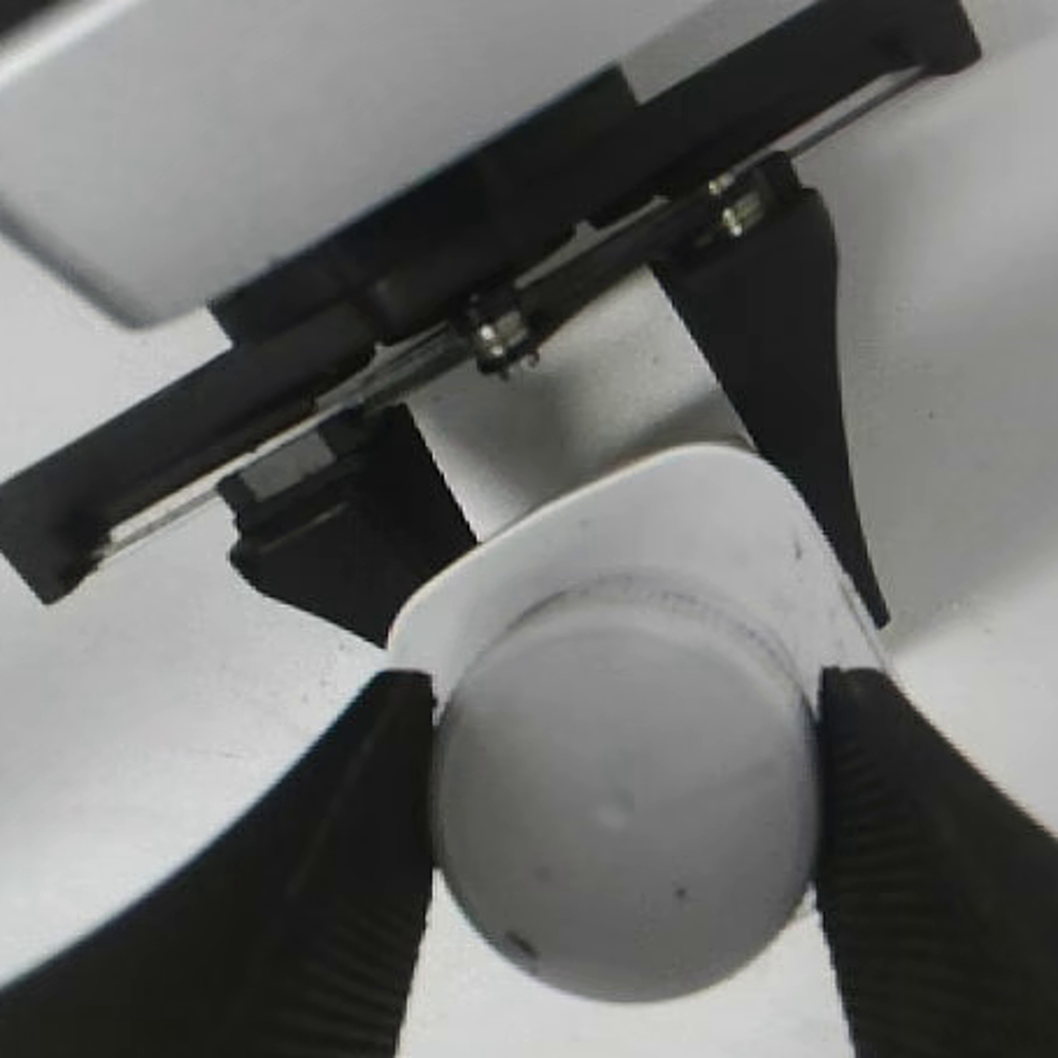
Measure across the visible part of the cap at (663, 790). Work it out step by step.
Real size ≈ 3.5 cm
Opposite edges: (433, 790), (817, 790)
Size in the image = 817 - 433 = 384 px
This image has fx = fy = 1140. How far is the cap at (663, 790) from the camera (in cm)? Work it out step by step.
Distance = focal length · real size / size in the image = 1140 · 3.5 / 384 = 10.4 cm
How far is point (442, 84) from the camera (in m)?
0.08
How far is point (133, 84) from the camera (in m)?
0.07
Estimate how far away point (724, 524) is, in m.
0.13
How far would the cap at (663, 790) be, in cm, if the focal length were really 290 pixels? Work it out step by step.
Distance = focal length · real size / size in the image = 290 · 3.5 / 384 = 2.6 cm
